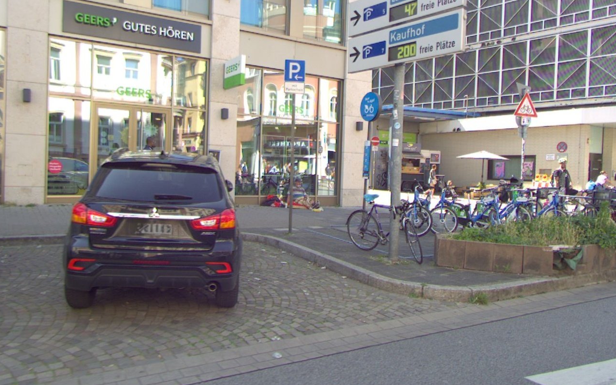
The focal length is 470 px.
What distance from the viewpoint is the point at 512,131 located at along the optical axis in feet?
92.4

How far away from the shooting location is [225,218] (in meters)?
4.76

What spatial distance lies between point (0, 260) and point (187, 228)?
3.60 metres

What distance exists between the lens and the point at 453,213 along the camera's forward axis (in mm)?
10675

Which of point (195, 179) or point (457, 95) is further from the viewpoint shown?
point (457, 95)

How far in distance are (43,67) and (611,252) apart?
39.8 feet

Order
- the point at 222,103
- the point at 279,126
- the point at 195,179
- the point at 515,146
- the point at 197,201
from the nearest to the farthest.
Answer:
1. the point at 197,201
2. the point at 195,179
3. the point at 222,103
4. the point at 515,146
5. the point at 279,126

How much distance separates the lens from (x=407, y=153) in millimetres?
29487

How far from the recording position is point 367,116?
10.3 meters

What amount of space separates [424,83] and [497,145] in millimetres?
8515

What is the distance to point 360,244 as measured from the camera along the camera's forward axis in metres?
8.34

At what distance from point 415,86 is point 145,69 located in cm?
2061

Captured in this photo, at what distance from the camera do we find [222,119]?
44.0 feet

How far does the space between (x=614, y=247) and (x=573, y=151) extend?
1969 centimetres

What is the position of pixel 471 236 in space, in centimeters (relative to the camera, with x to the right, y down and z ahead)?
(258, 67, 771)

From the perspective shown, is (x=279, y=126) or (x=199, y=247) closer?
(x=199, y=247)

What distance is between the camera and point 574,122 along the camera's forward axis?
25.3 meters

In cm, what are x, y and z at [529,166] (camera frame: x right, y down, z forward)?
(1241, -140, 2748)

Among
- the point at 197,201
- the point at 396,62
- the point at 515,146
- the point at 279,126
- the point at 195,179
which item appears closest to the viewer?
the point at 197,201

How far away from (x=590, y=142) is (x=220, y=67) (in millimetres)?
22165

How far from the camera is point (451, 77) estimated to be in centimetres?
3368

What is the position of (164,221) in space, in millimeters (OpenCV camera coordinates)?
(-1382, 269, 4485)

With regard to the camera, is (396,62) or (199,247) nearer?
(199,247)
